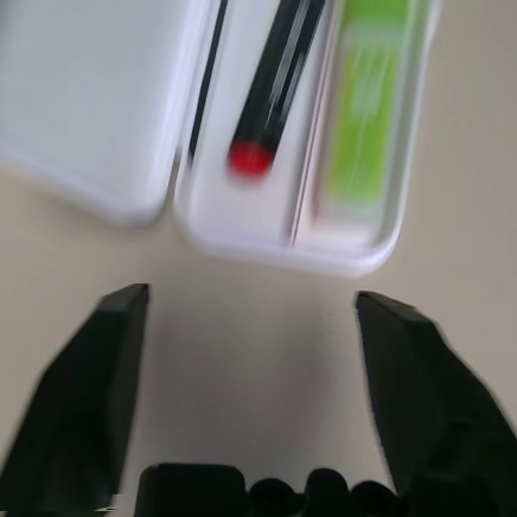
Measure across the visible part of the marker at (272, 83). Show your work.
Real size ~ 1.7 cm
Edge pixels: (255, 78), (295, 91)
Size in the image = sqrt((295 - 255)**2 + (91 - 78)**2) = 42 px
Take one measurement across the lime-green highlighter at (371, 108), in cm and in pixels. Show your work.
Real size ~ 2.6 cm
Edge pixels: (332, 103), (398, 113)
Size in the image = sqrt((398 - 332)**2 + (113 - 103)**2) = 67 px
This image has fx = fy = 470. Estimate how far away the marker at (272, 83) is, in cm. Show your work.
Depth = focal length * real size / size in the image = 470 * 1.7 / 42 = 19.0 cm
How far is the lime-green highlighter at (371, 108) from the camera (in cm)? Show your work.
Depth = focal length * real size / size in the image = 470 * 2.6 / 67 = 18.2 cm
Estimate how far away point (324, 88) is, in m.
0.19
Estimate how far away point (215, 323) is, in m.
0.18
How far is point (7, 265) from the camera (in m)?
0.20
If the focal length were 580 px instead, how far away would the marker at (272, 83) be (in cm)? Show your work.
Depth = focal length * real size / size in the image = 580 * 1.7 / 42 = 23.5 cm
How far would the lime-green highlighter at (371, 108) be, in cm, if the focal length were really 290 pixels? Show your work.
Depth = focal length * real size / size in the image = 290 * 2.6 / 67 = 11.3 cm
